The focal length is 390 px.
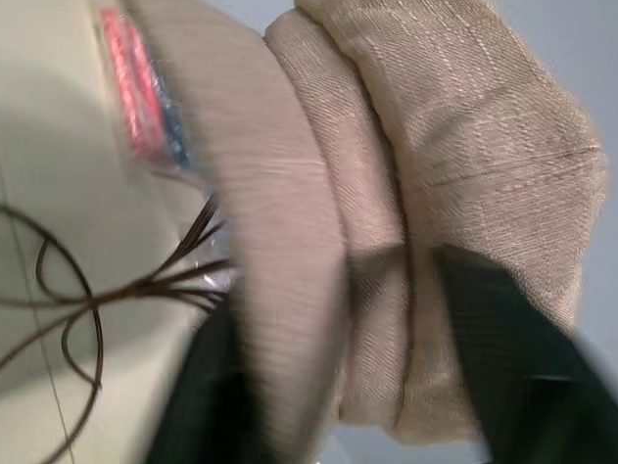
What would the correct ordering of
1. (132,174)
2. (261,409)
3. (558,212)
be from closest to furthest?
(261,409)
(558,212)
(132,174)

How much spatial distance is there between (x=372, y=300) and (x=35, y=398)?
0.24 m

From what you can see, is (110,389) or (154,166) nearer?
(110,389)

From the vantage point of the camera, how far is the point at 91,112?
40.5 cm

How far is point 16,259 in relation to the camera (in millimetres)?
257

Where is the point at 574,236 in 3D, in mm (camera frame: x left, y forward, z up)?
(-69, 101, -1)

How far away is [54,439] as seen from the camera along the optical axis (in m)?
0.24

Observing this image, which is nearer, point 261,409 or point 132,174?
point 261,409

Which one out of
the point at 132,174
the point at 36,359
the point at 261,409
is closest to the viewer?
the point at 261,409

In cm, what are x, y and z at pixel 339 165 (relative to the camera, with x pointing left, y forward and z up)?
(-0.9, 10.9, 1.9)

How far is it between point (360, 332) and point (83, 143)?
376 millimetres

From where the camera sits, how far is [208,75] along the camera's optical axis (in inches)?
3.25

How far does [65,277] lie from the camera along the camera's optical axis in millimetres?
298

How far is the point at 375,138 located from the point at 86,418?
0.29 m

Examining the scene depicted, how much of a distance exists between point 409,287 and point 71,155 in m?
0.36

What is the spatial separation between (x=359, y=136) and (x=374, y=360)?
6.5cm

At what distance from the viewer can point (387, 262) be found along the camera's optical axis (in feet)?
0.36

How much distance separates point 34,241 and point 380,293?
11.06 inches

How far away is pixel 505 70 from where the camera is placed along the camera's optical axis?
0.10m

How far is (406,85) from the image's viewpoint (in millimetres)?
107

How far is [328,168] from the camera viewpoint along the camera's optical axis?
10.6cm

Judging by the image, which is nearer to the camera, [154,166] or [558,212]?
[558,212]

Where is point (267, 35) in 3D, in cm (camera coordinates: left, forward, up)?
(1.3, 11.7, 6.0)
